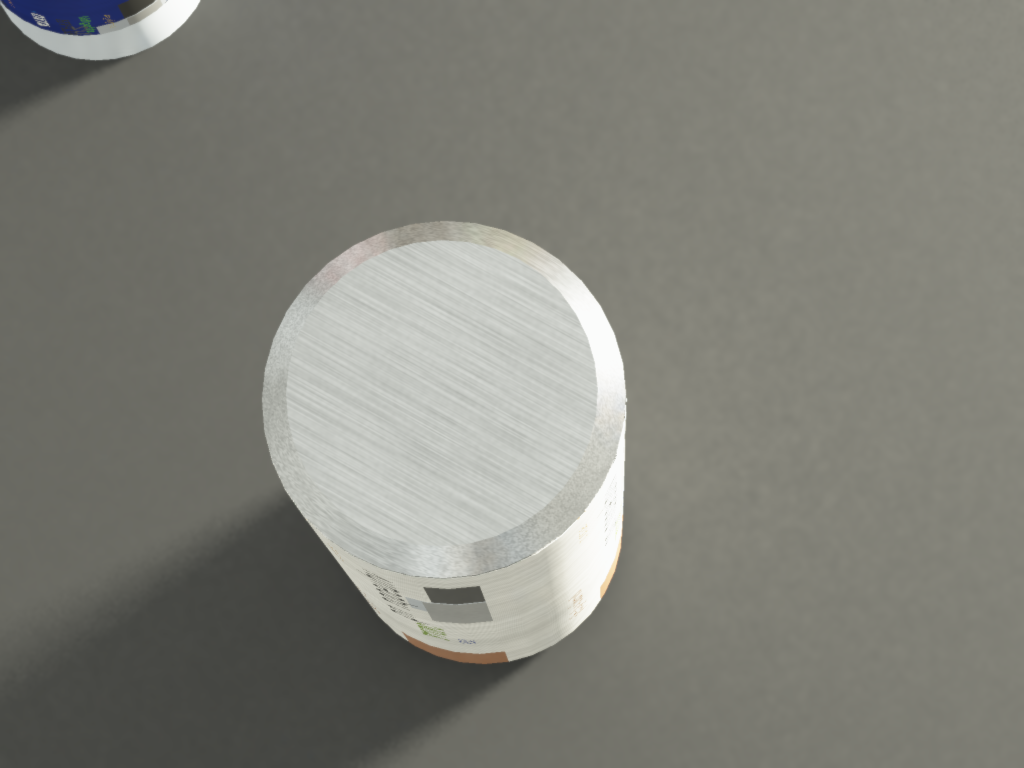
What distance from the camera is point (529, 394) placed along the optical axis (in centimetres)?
37.0

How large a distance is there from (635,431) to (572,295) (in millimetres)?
133

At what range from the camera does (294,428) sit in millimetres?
371

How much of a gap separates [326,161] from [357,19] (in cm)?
3.1

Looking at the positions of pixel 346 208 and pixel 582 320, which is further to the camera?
pixel 346 208

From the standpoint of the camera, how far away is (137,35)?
516 mm

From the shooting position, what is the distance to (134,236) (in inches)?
20.34

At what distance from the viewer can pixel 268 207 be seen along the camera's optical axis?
51.7cm

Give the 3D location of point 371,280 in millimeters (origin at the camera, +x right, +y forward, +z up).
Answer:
(-20, 375, 15)

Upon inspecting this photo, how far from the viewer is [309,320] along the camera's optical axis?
0.374 m

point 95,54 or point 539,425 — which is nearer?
point 539,425

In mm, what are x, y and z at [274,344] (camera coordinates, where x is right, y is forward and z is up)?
(-35, 377, 6)

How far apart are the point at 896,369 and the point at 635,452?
54 mm

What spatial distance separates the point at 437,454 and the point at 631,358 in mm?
144

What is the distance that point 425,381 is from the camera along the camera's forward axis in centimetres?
37.1

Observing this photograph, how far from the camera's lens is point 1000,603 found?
495mm

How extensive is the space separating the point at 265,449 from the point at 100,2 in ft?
0.302

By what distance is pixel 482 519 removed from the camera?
1.204 feet

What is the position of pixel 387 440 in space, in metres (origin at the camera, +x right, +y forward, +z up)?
(-0.018, 0.370, -0.008)

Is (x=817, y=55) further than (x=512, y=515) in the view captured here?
Yes

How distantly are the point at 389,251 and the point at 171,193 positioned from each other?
153 mm
